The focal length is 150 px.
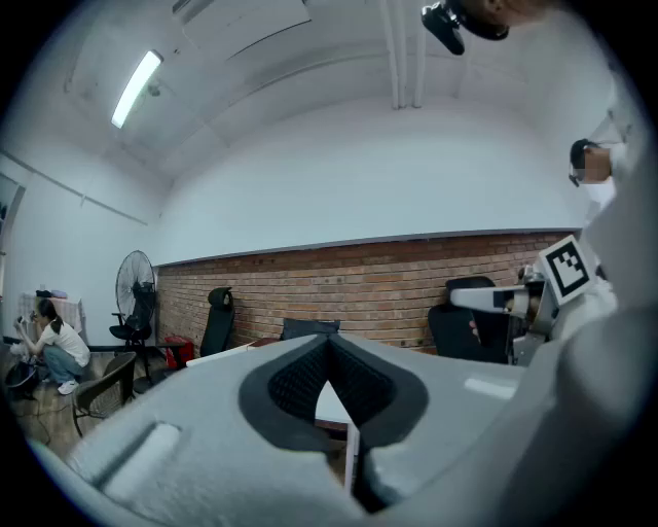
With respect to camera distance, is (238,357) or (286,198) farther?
(286,198)

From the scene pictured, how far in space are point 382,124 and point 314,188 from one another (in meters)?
0.871

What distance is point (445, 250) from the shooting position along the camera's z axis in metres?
0.873

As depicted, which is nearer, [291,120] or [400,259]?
[400,259]

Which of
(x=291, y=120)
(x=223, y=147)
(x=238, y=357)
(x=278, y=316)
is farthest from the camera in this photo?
(x=223, y=147)

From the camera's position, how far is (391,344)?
0.843m

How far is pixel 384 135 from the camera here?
1.001 metres

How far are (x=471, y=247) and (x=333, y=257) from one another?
0.958 metres

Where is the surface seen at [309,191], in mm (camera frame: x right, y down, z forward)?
(-133, -499, 1055)

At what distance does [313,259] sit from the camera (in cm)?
109.5

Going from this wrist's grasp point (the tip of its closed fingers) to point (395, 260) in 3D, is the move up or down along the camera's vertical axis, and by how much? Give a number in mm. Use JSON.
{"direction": "up", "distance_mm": 56}

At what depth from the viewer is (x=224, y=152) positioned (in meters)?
1.583

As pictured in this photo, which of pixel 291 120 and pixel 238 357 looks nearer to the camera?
pixel 238 357

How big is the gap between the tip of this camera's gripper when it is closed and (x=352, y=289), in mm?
893

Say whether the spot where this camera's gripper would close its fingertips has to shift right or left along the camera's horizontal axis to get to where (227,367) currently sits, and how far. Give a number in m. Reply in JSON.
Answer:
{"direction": "left", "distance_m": 0.057}

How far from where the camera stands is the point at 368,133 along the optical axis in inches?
41.11

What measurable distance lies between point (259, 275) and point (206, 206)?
110.0cm

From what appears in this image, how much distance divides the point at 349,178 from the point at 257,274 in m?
1.008

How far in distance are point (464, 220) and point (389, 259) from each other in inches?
20.92

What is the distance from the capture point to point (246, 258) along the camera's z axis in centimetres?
125.6

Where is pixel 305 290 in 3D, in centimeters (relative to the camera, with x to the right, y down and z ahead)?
(-15.7, 20.5, 105.9)

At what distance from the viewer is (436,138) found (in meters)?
0.877

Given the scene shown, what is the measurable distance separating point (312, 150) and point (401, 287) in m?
1.274

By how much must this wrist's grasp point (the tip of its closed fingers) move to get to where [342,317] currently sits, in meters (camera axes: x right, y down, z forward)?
(0.084, 0.307, 0.846)

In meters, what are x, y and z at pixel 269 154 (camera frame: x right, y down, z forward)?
(-0.570, -1.038, 1.287)

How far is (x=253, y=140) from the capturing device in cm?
145.1

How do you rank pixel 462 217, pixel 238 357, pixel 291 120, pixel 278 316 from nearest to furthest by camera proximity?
pixel 238 357 → pixel 462 217 → pixel 278 316 → pixel 291 120
